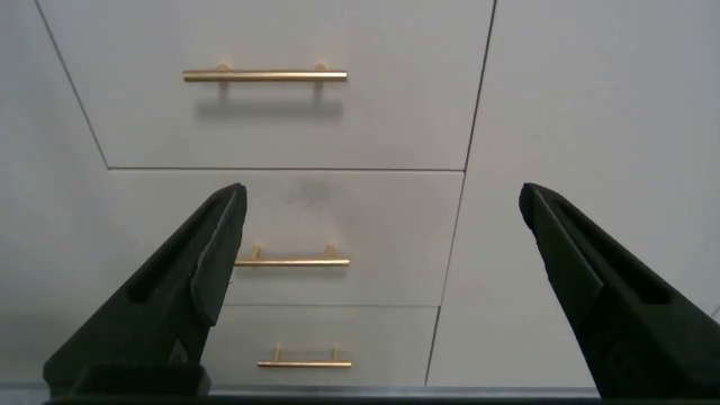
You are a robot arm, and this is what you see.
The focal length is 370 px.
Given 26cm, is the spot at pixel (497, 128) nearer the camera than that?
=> no
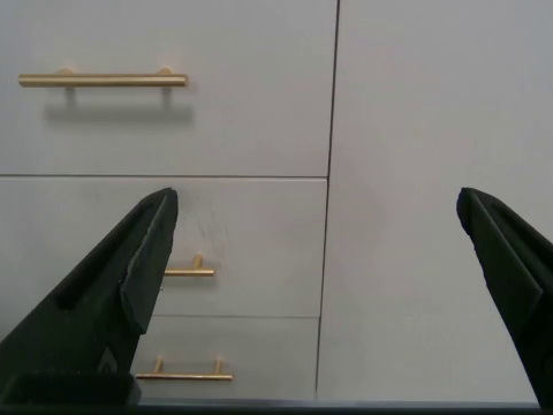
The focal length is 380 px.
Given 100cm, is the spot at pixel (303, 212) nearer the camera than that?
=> yes
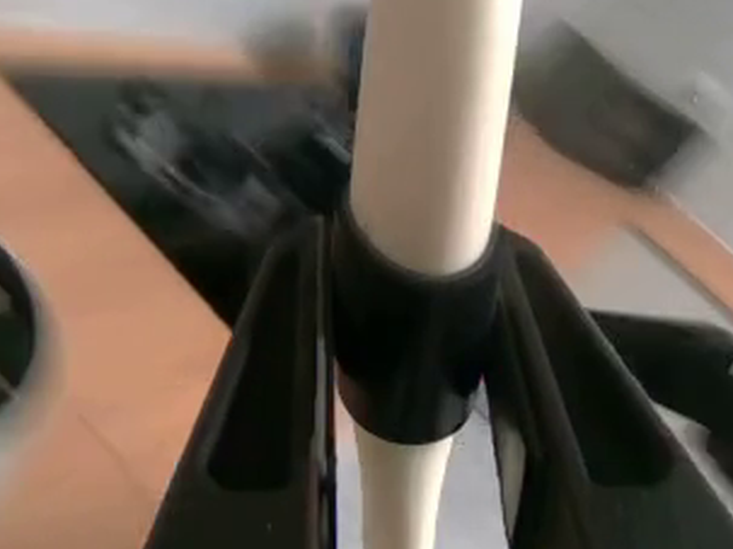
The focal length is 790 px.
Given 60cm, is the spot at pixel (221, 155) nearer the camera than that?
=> no
